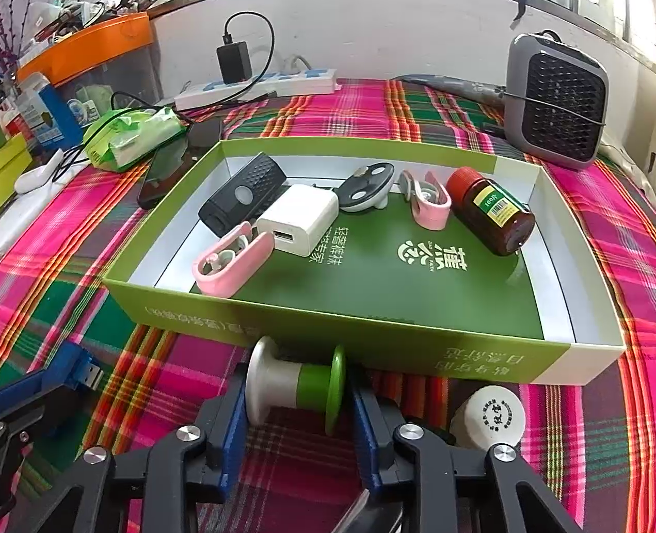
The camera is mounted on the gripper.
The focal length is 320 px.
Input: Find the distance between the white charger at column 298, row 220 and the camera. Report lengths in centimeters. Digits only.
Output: 16.0
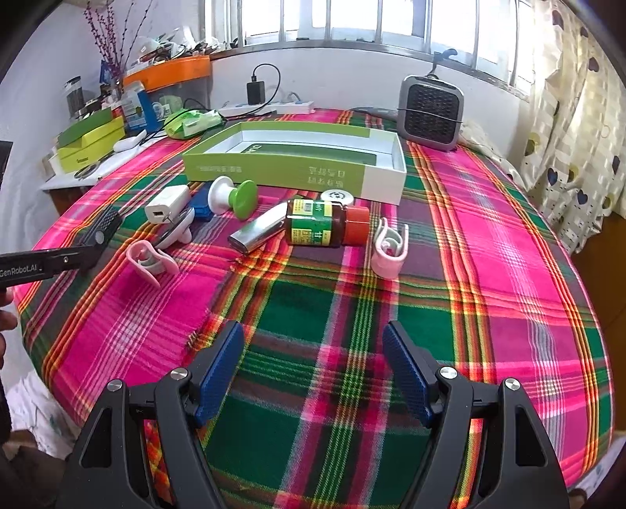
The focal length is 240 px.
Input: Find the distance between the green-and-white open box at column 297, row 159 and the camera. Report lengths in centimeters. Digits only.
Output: 20.1
